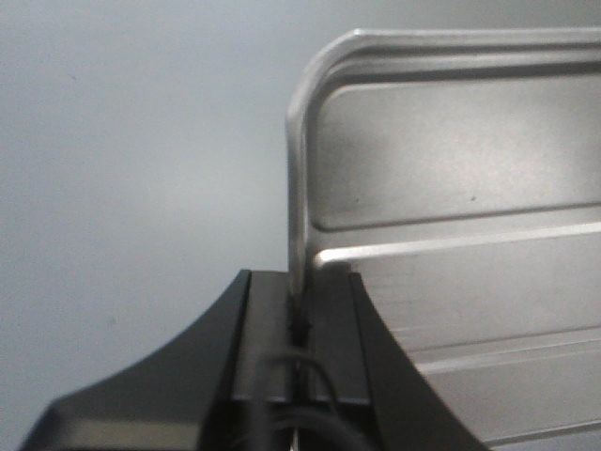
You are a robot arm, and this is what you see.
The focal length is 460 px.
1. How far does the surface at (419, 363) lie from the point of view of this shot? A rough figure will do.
0.15 m
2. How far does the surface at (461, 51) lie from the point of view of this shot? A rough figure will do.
0.12 m
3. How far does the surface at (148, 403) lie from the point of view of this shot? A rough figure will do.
0.06 m
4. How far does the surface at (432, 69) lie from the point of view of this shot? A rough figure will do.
0.13 m
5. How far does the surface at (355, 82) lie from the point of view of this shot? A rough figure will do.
0.12 m
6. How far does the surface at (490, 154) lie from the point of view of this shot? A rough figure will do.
0.14 m
